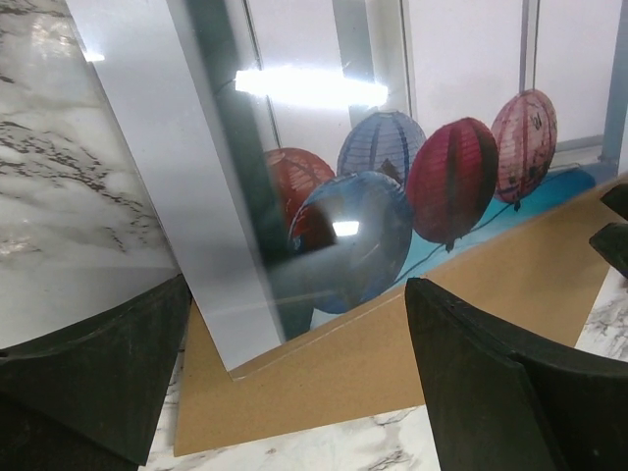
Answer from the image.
Query: Who's farther from the camera here, point (380, 346) or point (374, 206)?
Result: Point (380, 346).
Query: For this image, determine the depth of point (301, 219).
Result: Roughly 16.1 cm.
Query: Between point (532, 217) and point (358, 235), how far is it?
Result: Roughly 12.2 cm.
Query: Which is closer to where the photo was taken from, point (196, 237) or point (532, 217)?
Result: Point (196, 237).
Query: From the camera, how far is point (239, 266)?
Result: Roughly 15.6 cm.
Query: Point (358, 235) is how far from the camera?
Result: Roughly 17.6 cm.
Query: Based on this photo, what's the distance between point (374, 206) and point (196, 237)?
Result: Roughly 7.9 cm.
